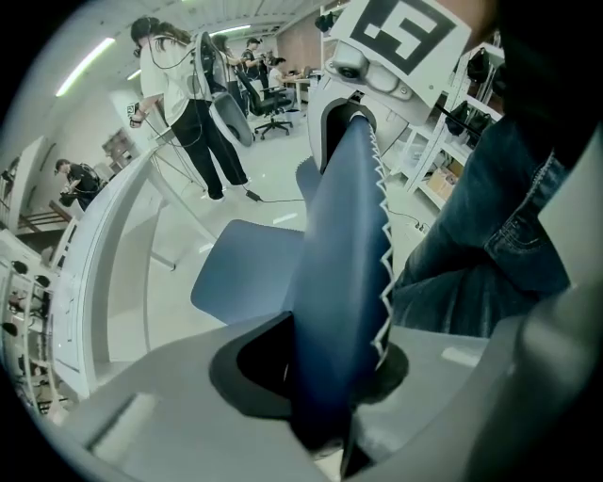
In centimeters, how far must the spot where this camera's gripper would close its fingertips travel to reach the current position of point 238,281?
41.1

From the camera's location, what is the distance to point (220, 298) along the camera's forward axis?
419mm

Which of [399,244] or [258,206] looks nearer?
[399,244]

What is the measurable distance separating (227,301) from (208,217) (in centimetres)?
104.0

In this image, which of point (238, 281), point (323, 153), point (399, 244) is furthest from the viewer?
point (399, 244)

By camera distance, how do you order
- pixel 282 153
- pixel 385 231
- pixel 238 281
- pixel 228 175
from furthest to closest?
pixel 282 153 > pixel 228 175 > pixel 238 281 > pixel 385 231

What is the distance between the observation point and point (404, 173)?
112.8cm

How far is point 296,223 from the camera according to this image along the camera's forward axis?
3.524 feet

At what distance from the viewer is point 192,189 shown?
1.366 metres

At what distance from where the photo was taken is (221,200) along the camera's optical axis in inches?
47.77

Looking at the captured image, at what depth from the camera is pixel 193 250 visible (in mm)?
985

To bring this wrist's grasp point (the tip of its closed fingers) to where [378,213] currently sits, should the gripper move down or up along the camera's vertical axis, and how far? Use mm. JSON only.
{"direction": "up", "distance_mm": 70}

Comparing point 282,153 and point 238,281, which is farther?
point 282,153

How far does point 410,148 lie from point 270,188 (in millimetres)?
1271

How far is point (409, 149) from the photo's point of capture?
879mm

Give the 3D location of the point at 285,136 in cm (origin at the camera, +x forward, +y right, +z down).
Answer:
(184.3, -29.4, -158.2)

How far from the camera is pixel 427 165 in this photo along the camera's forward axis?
2.952 feet

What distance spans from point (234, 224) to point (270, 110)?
6.907 feet

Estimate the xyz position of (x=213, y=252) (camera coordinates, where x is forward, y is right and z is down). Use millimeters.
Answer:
(509, -361, 44)

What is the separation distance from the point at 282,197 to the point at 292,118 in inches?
69.80

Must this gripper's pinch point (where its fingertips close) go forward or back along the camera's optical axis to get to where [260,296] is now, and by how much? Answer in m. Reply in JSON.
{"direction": "forward", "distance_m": 0.299}

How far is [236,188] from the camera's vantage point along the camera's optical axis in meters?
1.301

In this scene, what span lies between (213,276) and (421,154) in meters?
1.714

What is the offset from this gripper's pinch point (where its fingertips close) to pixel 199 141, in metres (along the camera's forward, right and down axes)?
(0.637, -0.748, -0.758)

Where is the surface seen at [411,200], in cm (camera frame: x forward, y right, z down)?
(114.0, 100.4, -39.3)

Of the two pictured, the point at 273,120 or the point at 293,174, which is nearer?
the point at 293,174

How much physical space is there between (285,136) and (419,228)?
2094 millimetres
